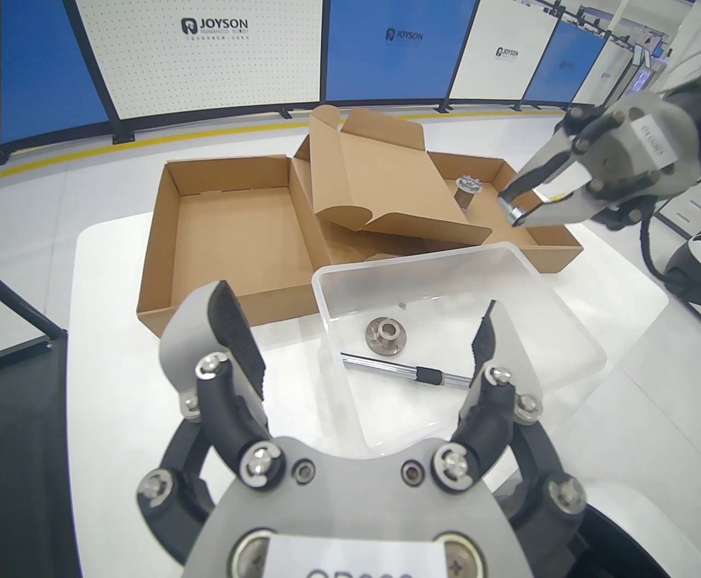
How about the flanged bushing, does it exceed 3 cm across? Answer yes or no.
yes
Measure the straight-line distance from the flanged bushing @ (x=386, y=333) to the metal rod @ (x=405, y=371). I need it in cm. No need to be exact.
6 cm
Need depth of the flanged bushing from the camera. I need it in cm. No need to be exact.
36 cm
